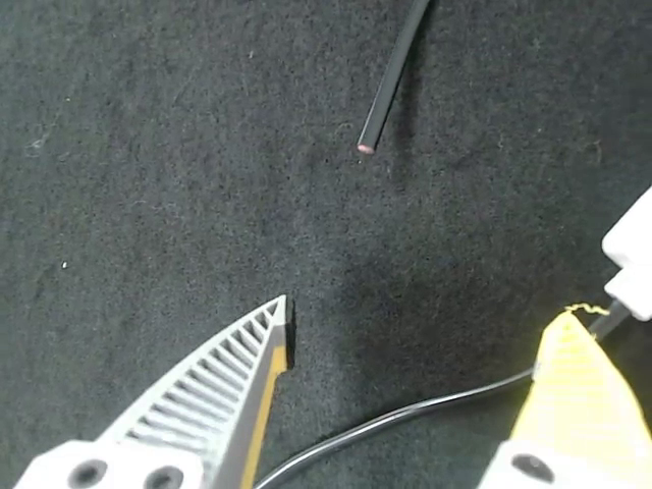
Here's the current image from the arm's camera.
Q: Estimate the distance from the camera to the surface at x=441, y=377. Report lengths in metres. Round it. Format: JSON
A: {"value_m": 0.13}
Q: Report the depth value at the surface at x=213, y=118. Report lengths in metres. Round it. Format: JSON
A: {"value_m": 0.16}
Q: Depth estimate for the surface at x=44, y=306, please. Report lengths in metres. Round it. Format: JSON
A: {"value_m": 0.18}
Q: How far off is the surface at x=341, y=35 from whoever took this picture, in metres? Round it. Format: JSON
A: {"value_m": 0.15}
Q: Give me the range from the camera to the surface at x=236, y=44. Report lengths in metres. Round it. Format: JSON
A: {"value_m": 0.16}
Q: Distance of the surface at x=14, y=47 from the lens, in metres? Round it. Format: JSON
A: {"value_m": 0.19}
